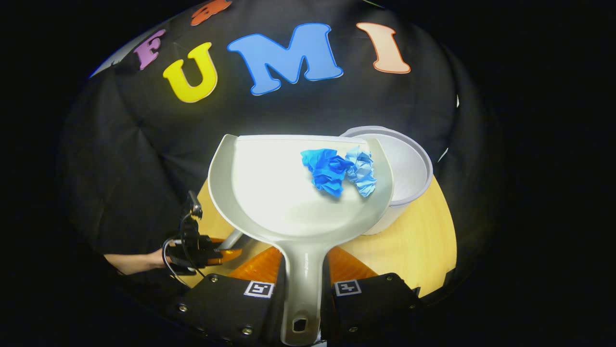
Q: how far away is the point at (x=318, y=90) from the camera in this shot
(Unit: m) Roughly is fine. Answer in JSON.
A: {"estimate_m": 0.44}
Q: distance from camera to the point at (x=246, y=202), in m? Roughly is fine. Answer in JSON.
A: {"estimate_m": 0.15}
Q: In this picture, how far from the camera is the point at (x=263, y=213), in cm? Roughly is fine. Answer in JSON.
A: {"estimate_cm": 15}
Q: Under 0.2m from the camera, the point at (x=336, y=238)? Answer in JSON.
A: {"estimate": true}
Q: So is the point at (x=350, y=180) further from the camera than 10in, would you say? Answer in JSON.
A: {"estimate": false}
